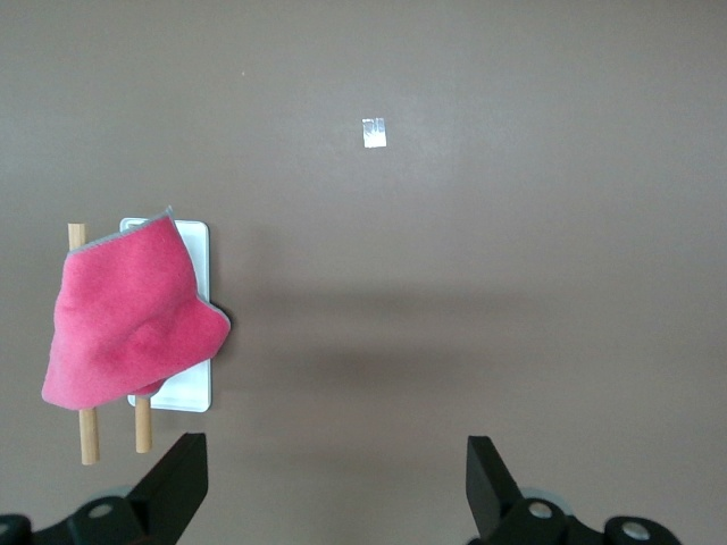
> Estimate the true distance between the surface at (187,495) and the surface at (113,333). Roughly is fine. Answer in a sentence.
The vector from the surface at (187,495) to the surface at (113,333) has a length of 0.34 meters.
> Depth to the surface at (64,355), please. Roughly is fine. Answer in a sentence.
The distance between the lens and the surface at (64,355) is 0.41 meters.
> How far into the scene is the surface at (187,495), counting from the camera? Roughly is fine. Answer in a sentence.
In camera coordinates, the surface at (187,495) has a depth of 0.13 meters.
> Distance to the surface at (52,504) exceeds distance to the surface at (292,270) by how much? Roughly is fine. Answer in a sentence.
The front-to-back separation from the surface at (292,270) back to the surface at (52,504) is 0.08 meters.
